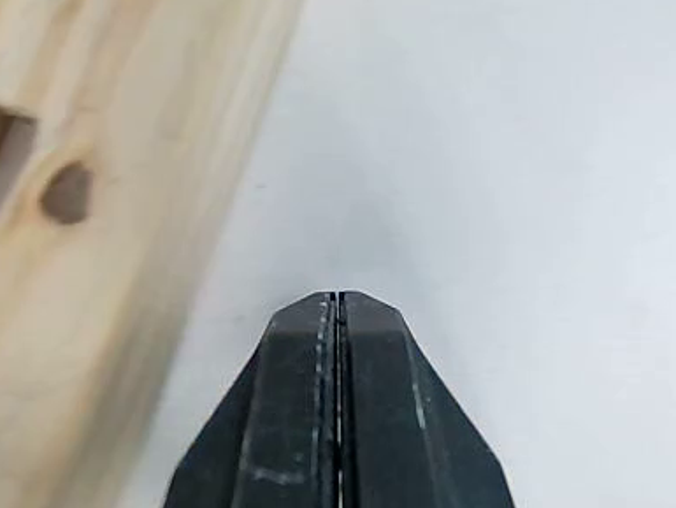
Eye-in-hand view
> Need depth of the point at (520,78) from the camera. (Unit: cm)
10.8 cm or so.
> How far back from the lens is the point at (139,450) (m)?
I'd estimate 0.093 m.
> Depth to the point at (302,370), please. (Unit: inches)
About 2.7 in.
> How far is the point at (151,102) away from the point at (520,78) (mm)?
Roughly 70 mm.
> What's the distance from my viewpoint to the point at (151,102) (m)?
Somewhere near 0.083 m.
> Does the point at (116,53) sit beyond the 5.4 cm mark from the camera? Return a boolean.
true
